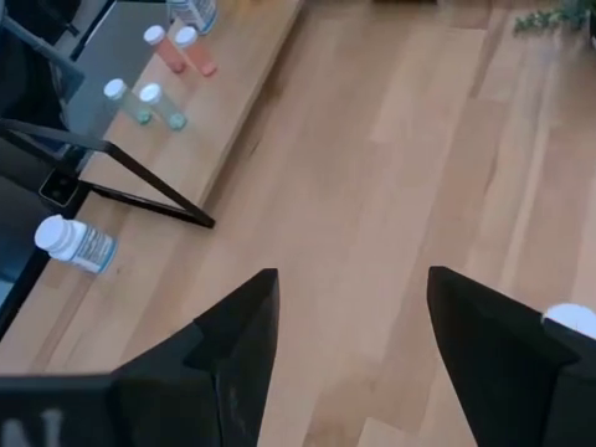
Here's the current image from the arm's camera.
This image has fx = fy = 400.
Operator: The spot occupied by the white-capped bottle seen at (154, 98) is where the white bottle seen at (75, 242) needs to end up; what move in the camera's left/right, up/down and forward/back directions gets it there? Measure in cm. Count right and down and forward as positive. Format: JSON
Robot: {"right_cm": 9.5, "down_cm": -16.7, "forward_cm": -0.3}
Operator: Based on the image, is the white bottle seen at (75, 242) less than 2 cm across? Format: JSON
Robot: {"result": false}
